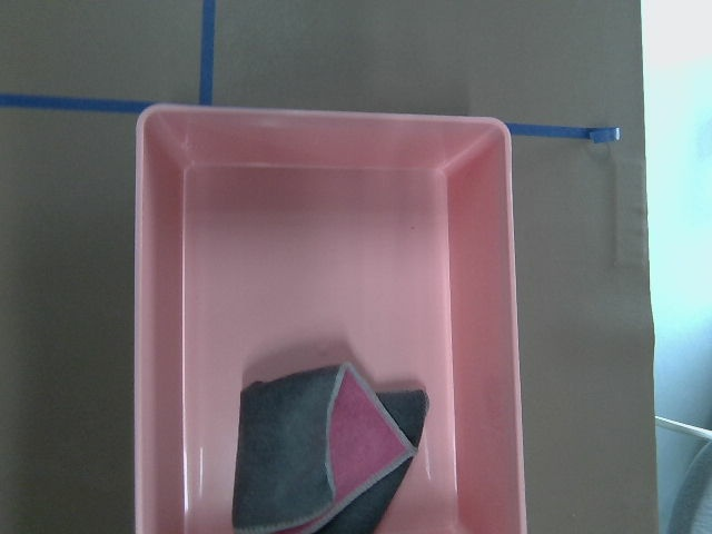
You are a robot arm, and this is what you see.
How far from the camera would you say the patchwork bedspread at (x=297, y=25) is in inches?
not in this picture

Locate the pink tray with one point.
(x=485, y=333)

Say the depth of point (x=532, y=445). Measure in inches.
17.6

